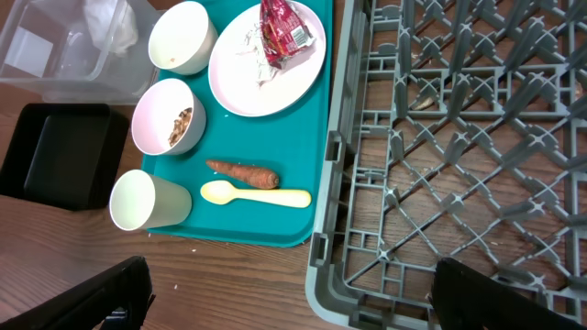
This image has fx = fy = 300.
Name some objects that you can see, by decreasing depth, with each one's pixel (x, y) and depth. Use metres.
- clear plastic container: [48, 49], 0.629 m
- black square container: [66, 156], 0.579 m
- white bowl: [182, 40], 0.502 m
- white bowl: [154, 115], 0.470 m
- pink plate: [232, 82], 0.458 m
- yellow spoon: [221, 192], 0.411 m
- red snack wrapper: [284, 35], 0.406 m
- teal tray: [291, 141], 0.404 m
- carrot: [257, 177], 0.383 m
- white cup: [139, 199], 0.377 m
- gray plastic dish rack: [455, 127], 0.333 m

